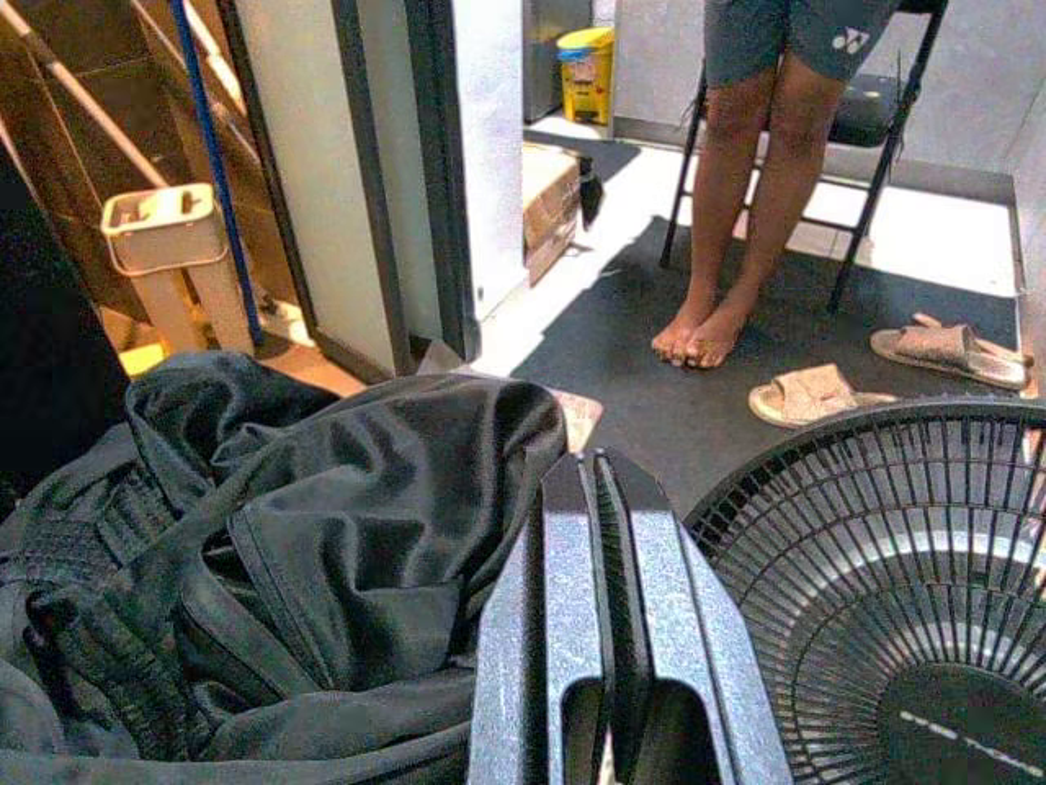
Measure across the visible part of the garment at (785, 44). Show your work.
Actual span ≈ 26.9 cm
Endpoints: (705, 44), (875, 44)
Span in pixels = 875 - 705 = 170 px
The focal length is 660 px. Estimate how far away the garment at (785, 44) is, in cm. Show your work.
Depth = focal length · actual span / span in pixels = 660 · 26.9 / 170 = 104.4 cm
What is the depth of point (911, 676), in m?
0.34
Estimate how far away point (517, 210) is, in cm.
128.1
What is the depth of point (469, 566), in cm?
28.7
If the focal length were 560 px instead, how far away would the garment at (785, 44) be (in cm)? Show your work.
Depth = focal length · actual span / span in pixels = 560 · 26.9 / 170 = 88.6 cm
